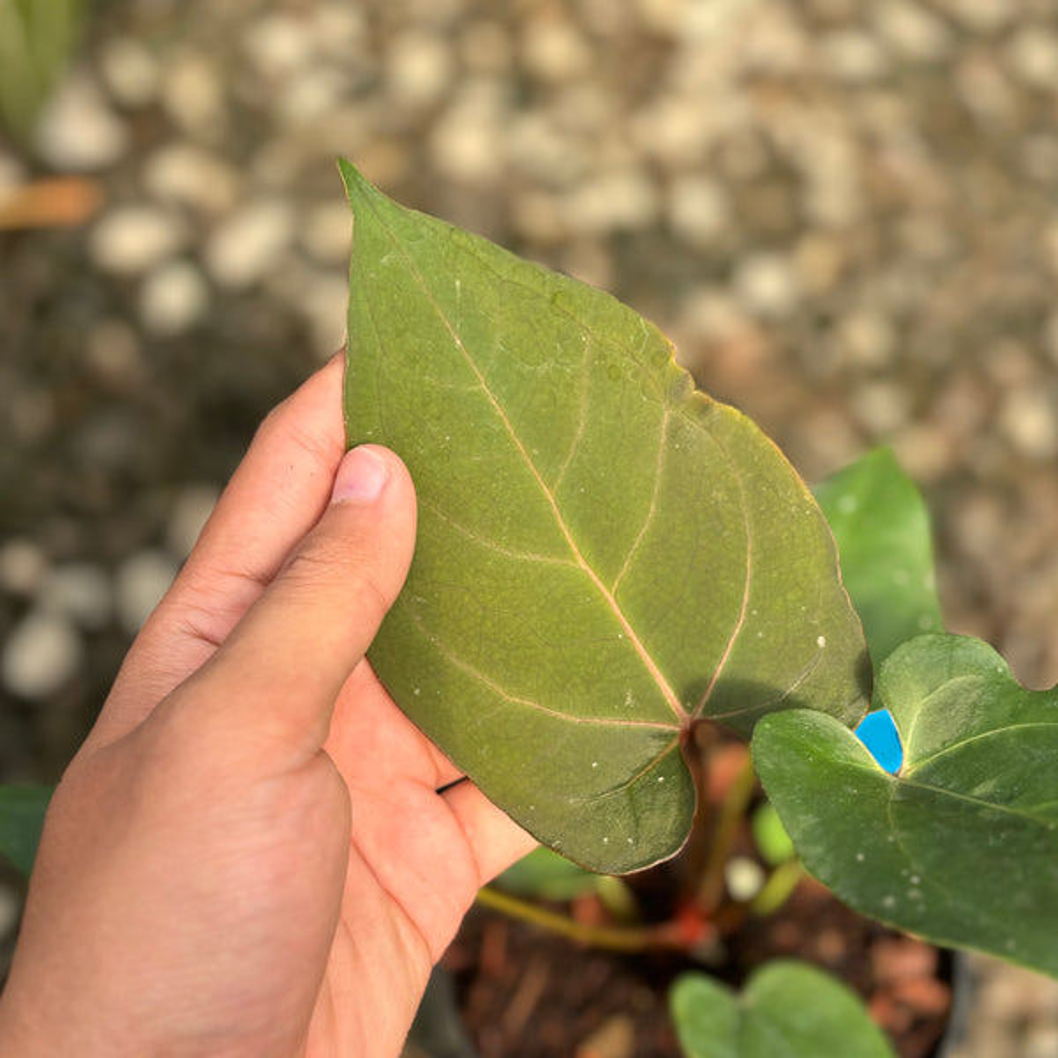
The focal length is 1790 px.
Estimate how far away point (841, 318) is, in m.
0.58
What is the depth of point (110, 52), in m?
0.61
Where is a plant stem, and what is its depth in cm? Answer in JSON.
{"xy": [582, 928], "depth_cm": 42.1}
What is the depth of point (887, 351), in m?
0.58
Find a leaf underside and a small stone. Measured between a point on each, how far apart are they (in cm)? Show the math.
Leaf underside: at (579, 538), depth ≈ 33.3 cm
Small stone: at (80, 127), depth ≈ 60.1 cm
Offset across the image ≈ 21.0 cm
Depth offset = 60.1 − 33.3 = 26.8 cm
Distance = √(offset across the image² + depth offset²) = √(21.0² + 26.8²) = 34.0 cm
